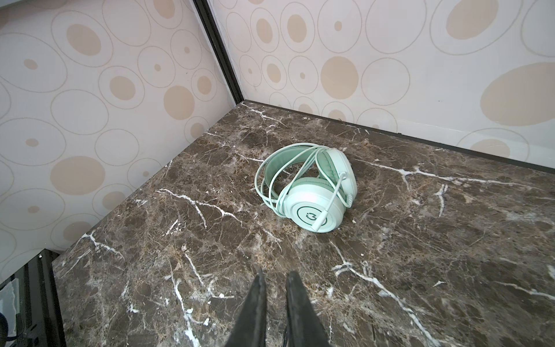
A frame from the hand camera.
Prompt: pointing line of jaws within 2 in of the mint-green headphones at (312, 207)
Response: Nope.

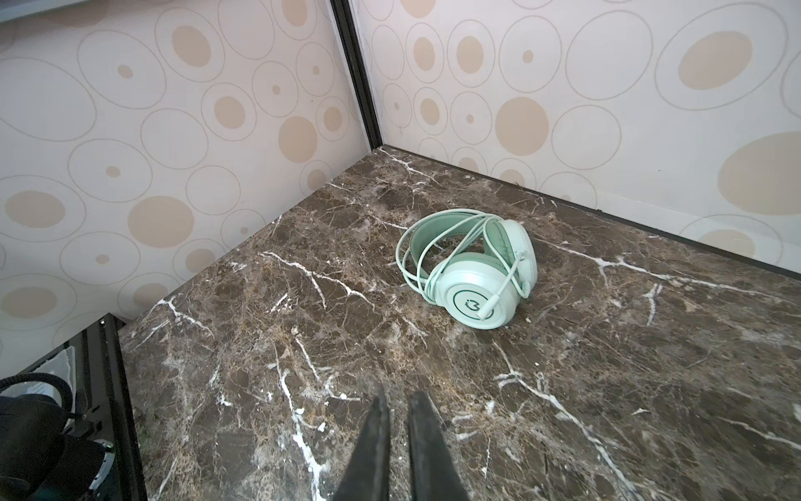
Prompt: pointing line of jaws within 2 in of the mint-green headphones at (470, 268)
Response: Nope.

